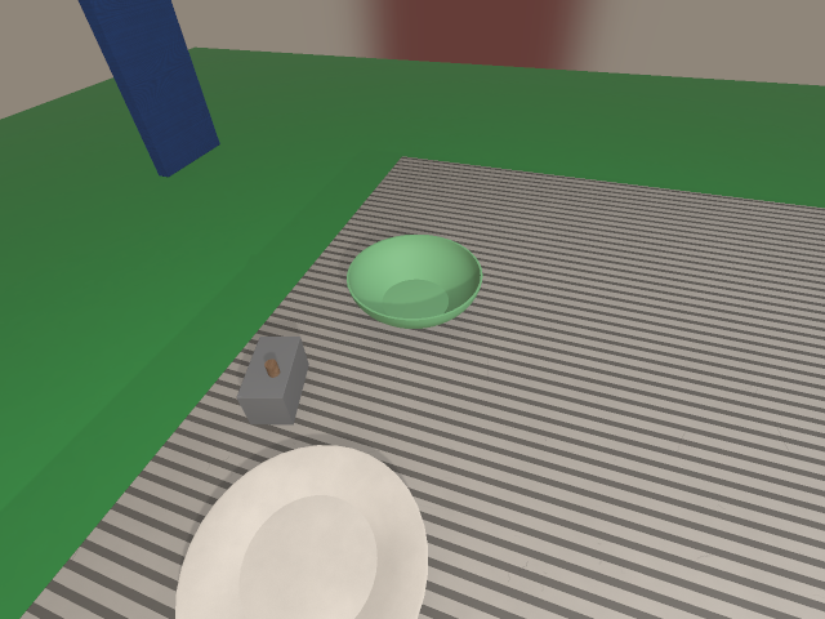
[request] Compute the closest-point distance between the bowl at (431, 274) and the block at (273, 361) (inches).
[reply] 3.3 inches
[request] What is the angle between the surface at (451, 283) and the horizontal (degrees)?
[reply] 38°
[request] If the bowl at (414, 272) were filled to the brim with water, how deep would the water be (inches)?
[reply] 2.0 inches
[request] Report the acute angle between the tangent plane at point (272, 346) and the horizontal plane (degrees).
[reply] 0°
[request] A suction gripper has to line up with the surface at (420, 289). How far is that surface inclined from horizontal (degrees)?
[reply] 0°
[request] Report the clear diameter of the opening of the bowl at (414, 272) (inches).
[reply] 7.0 inches
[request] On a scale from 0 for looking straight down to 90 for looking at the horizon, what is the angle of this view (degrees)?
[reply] 46°
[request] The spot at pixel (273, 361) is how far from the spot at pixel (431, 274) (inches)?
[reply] 11.2 inches
